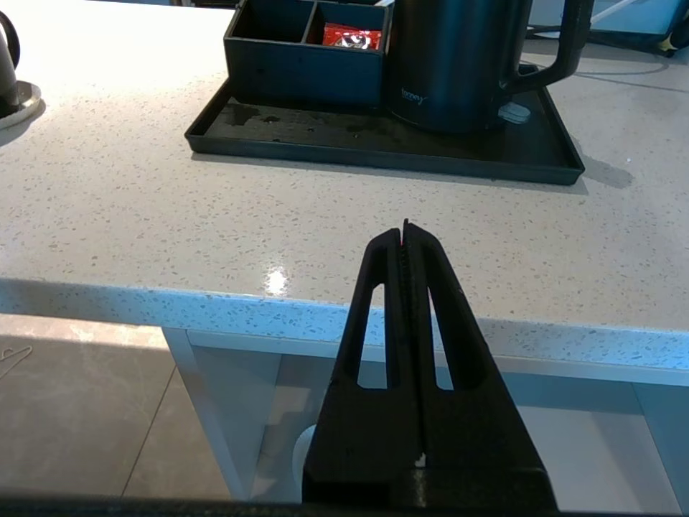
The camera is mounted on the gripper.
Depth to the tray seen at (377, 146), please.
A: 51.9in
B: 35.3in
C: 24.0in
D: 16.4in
D

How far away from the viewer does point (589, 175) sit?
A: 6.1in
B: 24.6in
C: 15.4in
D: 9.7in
C

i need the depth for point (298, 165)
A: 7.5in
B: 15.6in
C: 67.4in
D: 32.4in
B

